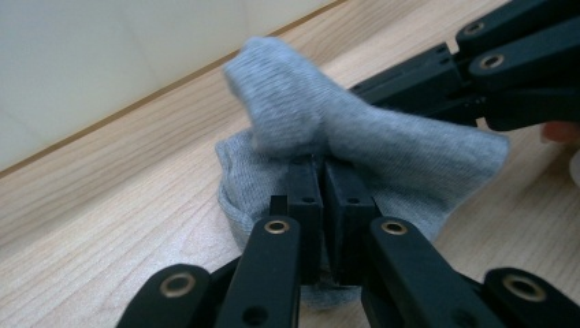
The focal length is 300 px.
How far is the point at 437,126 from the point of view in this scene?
2.72 inches

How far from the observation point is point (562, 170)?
4.86 inches

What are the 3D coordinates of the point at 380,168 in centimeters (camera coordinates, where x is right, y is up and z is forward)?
(2.4, -0.1, 8.0)

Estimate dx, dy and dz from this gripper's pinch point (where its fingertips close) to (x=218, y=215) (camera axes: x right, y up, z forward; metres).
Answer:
(-0.038, -0.013, 0.005)

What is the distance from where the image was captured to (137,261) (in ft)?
0.358

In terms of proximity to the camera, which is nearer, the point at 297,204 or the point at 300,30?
the point at 297,204

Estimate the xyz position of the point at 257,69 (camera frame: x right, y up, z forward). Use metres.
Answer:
(-0.009, 0.026, 0.081)

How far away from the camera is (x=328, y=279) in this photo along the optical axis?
0.084 m

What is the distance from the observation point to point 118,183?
5.07 inches

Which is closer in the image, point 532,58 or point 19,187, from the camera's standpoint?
point 532,58

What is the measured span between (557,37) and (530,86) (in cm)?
1.1

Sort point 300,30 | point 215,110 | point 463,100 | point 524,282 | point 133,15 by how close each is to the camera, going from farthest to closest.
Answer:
point 300,30, point 215,110, point 133,15, point 463,100, point 524,282

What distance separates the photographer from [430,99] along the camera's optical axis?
0.083 m

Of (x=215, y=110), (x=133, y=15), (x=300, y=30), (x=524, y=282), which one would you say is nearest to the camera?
(x=524, y=282)

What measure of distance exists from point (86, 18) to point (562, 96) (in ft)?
0.494

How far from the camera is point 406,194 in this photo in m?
0.084

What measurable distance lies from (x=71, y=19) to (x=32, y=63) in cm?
2.2

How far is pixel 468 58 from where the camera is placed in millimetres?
87

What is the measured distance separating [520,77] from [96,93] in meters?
0.156

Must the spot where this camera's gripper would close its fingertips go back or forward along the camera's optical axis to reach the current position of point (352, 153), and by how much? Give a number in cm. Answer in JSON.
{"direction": "back", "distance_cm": 3.4}

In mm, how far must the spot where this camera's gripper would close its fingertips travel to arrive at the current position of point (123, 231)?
77

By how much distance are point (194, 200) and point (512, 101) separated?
0.363 feet

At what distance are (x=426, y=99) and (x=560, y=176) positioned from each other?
3.39 inches

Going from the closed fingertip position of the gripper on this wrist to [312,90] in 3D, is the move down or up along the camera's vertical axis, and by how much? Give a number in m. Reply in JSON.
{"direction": "up", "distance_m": 0.027}

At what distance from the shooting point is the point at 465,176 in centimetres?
6.9

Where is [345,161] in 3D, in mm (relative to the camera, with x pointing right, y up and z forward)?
(16, 1, 86)

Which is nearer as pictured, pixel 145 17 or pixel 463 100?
pixel 463 100
